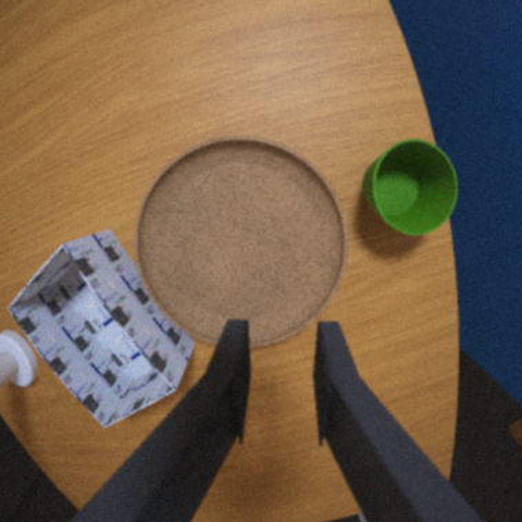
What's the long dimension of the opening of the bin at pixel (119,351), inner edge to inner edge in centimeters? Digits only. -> 16.2
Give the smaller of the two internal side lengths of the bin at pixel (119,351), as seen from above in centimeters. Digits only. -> 11.2
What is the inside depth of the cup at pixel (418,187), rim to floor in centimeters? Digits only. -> 6.0
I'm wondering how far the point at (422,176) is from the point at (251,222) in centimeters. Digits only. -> 18.5
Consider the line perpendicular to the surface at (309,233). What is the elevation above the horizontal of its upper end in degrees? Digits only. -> 90
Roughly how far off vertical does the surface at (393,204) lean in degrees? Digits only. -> 90
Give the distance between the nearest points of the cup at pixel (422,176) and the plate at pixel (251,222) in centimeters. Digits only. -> 2.7
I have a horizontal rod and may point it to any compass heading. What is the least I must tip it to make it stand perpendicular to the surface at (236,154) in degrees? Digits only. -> 61
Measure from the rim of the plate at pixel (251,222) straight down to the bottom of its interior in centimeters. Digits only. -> 2.1
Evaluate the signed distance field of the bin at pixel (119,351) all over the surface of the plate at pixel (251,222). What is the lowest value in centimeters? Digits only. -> 0.6
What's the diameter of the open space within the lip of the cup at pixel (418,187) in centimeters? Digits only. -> 8.2
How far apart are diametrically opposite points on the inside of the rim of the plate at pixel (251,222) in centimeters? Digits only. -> 20.8
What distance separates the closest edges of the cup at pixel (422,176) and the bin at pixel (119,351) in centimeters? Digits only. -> 23.8
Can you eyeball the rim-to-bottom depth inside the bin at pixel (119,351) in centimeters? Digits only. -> 9.1
